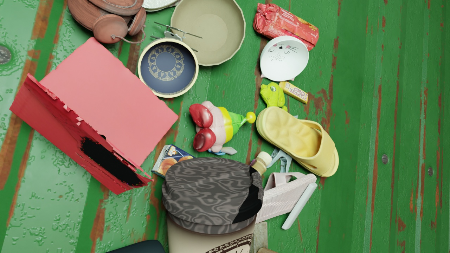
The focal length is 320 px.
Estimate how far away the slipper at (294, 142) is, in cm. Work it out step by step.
Edges: (261, 111), (338, 166)
Actual span across the view: about 22.1 cm
Span in the image = sqrt((338 - 261)^2 + (166 - 111)^2) = 95 px
Distance = focal length * actual span / span in the image = 320 * 22.1 / 95 = 74.4 cm
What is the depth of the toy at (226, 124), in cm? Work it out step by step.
Edges: (190, 115), (255, 115)
Actual span across the view: about 13.6 cm
Span in the image = 255 - 190 = 65 px
Distance = focal length * actual span / span in the image = 320 * 13.6 / 65 = 67.0 cm
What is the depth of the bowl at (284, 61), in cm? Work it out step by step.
Edges: (259, 58), (308, 58)
Actual span across the view: about 11.6 cm
Span in the image = 308 - 259 = 49 px
Distance = focal length * actual span / span in the image = 320 * 11.6 / 49 = 75.8 cm
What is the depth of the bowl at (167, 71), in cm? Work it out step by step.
Edges: (137, 67), (198, 67)
Actual span across the view: about 11.9 cm
Span in the image = 198 - 137 = 61 px
Distance = focal length * actual span / span in the image = 320 * 11.9 / 61 = 62.4 cm
